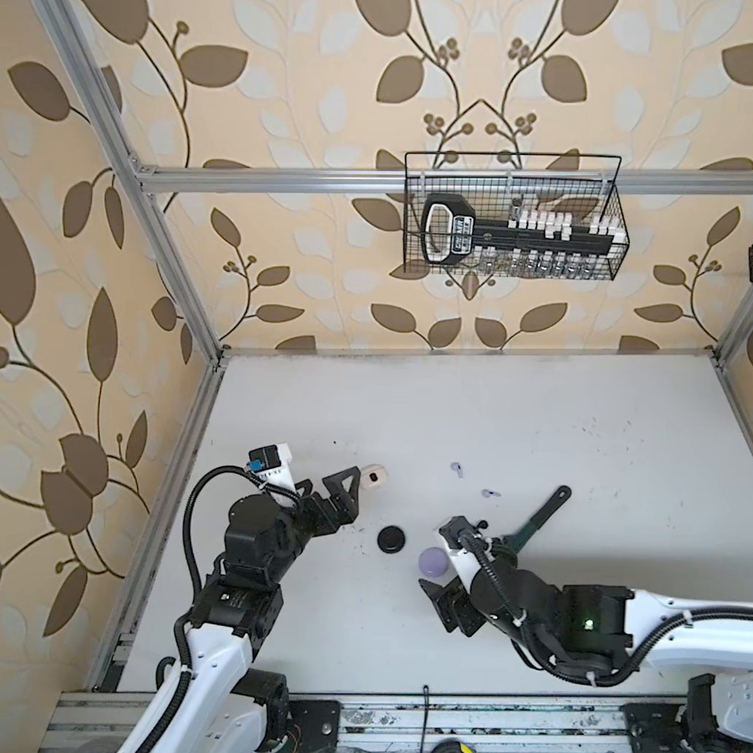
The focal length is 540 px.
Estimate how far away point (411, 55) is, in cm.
80.0
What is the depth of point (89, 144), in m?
0.867
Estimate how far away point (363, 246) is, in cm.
103.5
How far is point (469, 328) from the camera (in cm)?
121.3
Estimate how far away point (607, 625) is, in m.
0.537
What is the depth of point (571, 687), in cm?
79.2
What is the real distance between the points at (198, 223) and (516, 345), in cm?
71.3
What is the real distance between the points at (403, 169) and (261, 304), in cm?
45.3
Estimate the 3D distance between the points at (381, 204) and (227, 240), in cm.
31.7
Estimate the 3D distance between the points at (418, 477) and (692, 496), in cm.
51.0
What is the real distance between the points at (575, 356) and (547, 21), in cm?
64.7
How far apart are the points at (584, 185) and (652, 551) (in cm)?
64.2
